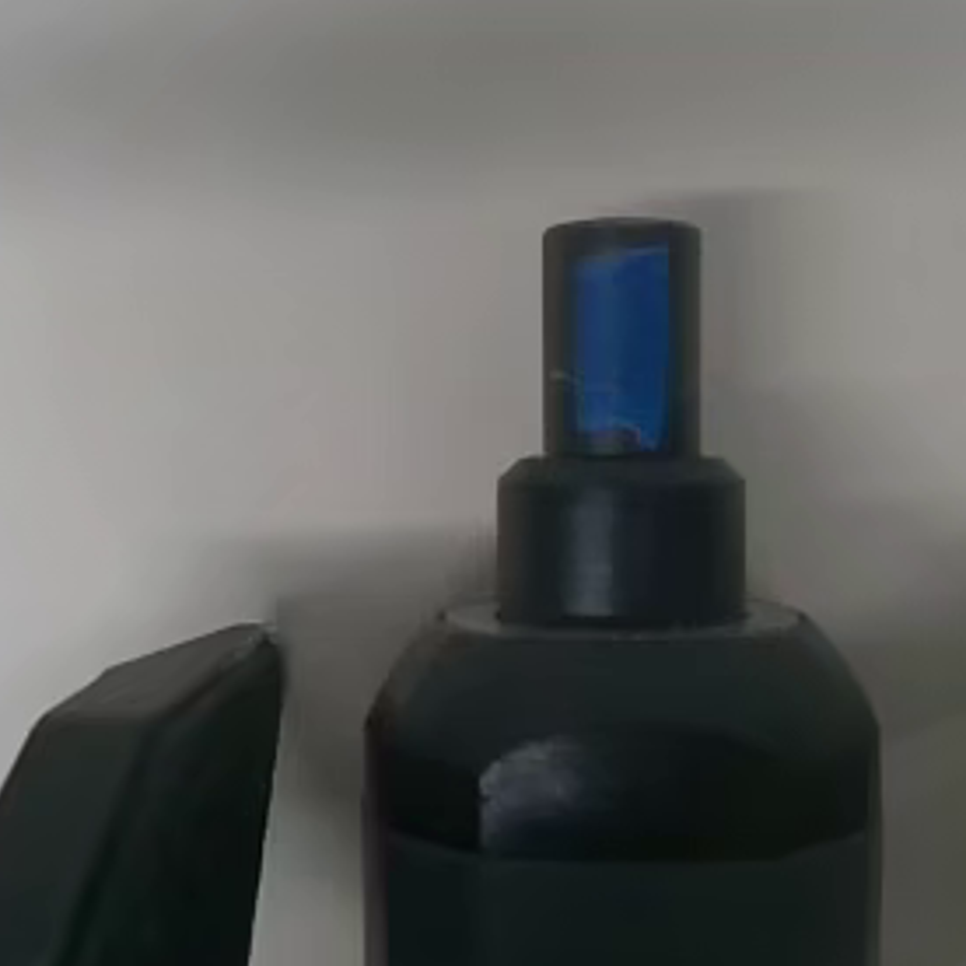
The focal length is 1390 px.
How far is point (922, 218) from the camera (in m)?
0.10
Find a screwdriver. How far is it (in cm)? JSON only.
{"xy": [621, 852], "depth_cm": 8.0}
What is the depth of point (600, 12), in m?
0.10
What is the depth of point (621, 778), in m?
0.08
